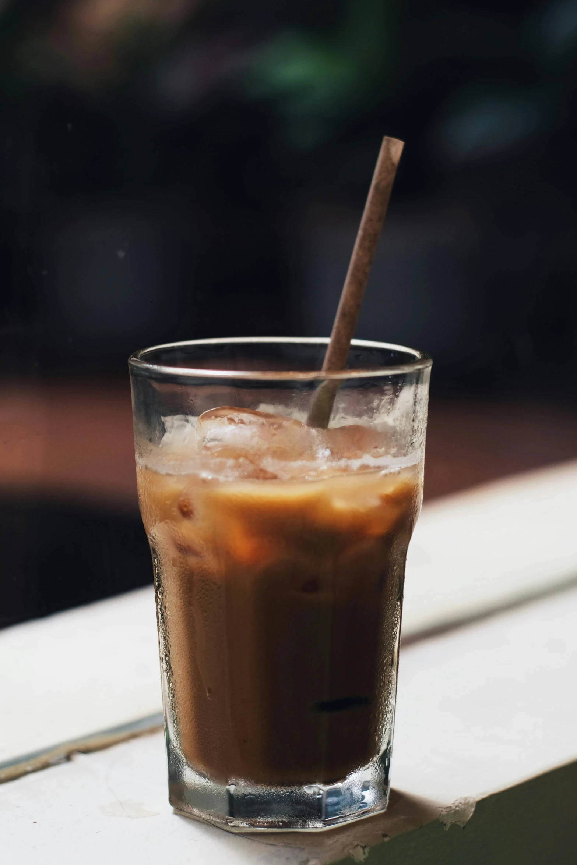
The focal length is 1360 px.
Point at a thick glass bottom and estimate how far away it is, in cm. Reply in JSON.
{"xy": [277, 799], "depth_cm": 38.2}
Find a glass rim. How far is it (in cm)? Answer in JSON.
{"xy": [276, 375], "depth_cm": 36.2}
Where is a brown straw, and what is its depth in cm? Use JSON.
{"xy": [356, 279], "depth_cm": 39.0}
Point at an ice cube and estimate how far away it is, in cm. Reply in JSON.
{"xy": [255, 436], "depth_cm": 37.0}
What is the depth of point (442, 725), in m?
0.458
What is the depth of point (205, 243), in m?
0.506
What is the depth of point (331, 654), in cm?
37.6
